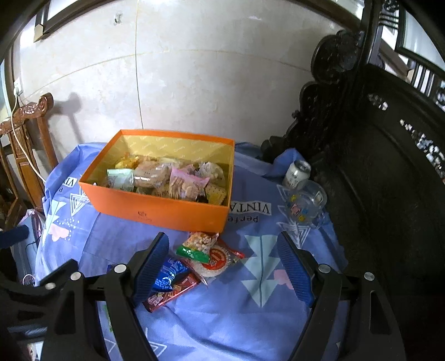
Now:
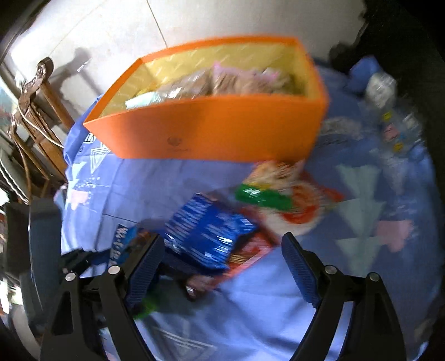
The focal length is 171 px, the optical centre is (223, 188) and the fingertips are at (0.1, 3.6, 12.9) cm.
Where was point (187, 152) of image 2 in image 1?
[149, 220]
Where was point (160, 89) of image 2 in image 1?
[135, 172]
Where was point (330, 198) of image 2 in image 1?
[235, 256]
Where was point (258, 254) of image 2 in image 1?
[190, 286]
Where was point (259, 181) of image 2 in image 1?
[191, 244]
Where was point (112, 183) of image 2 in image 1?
[91, 229]
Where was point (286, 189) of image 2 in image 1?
[206, 250]
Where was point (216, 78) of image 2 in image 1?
[172, 178]
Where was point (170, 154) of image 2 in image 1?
[137, 219]
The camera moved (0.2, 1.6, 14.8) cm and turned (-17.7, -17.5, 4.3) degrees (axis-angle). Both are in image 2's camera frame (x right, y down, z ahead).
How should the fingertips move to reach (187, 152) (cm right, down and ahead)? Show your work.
In image 1: (149, 220)
Lens distortion: too large to triangulate
Depth by eye: about 23.7 cm
Right of the camera: about -5.1 cm
Down from the camera: about -5.2 cm
Offset = (right, down, depth) - fingertips = (-5.1, -5.2, 23.7) - (0.1, 3.6, 12.9) = (-5.2, -8.8, 10.8) cm
Between the fingers? no
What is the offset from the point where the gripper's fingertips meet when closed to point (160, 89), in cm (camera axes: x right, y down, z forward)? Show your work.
In image 1: (135, 172)
Lens distortion: too large to triangulate
Depth by eye: about 21.3 cm
Right of the camera: about -9.5 cm
Down from the camera: about -15.0 cm
Offset = (right, down, depth) - fingertips = (-9.5, -15.0, 21.3) - (0.1, 3.6, 12.9) = (-9.6, -18.6, 8.4) cm
Between the fingers? no
